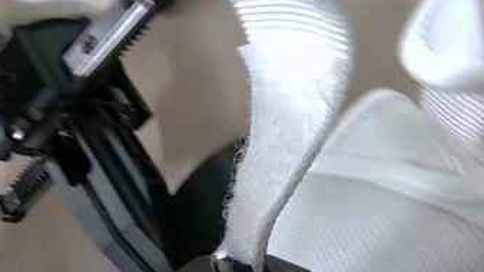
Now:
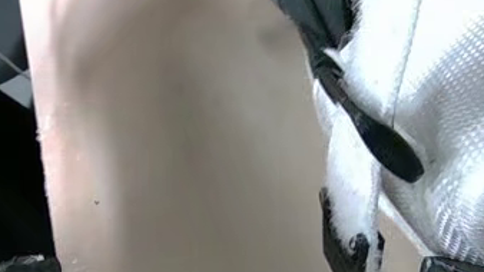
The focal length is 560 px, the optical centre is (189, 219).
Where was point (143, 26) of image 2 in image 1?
[31, 222]
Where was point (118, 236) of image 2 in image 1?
out of view
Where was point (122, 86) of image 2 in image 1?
out of view
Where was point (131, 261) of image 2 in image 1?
out of view
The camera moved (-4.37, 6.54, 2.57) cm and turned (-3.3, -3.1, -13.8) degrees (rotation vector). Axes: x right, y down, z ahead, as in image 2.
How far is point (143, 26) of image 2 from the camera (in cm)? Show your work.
Same point in image 1: (31, 222)
Lens distortion: small
Without the rotation = (31, 222) rotated by (3.3, 3.1, 13.8) degrees = (70, 156)
Parallax in y = 156 - 26 = 130 px
Pixels from centre = 156 - 219 = -63 px
Depth = (focal length · move down - pixels from centre · move ahead) / parallax = (560 · 6.54 - (-63) · 2.57) / 130 = (3662.4 - (-161.91)) / 130 = 3824.31 / 130 = 29.4 cm
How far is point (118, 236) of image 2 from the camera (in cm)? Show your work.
Same point in image 1: out of view, so can't triangulate
Depth ≈ 22.6 cm
